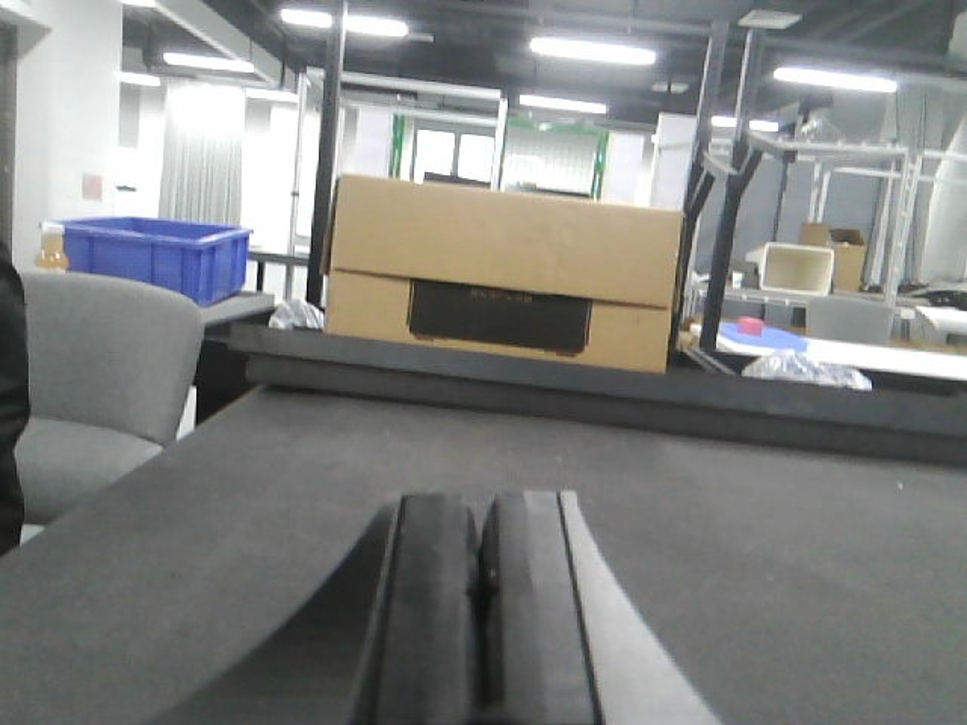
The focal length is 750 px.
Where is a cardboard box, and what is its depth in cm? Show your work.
Pixel: (525, 275)
Edges: (333, 252), (672, 292)
Apparent size = sqrt((672 - 333)**2 + (292 - 252)**2) = 341 px
True size ~ 43.1 cm
Depth = focal length * true size / apparent size = 750 * 43.1 / 341 = 94.8 cm
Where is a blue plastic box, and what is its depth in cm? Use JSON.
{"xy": [197, 260], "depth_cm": 142.8}
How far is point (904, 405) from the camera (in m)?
0.947
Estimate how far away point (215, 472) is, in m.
0.664
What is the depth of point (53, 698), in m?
0.361
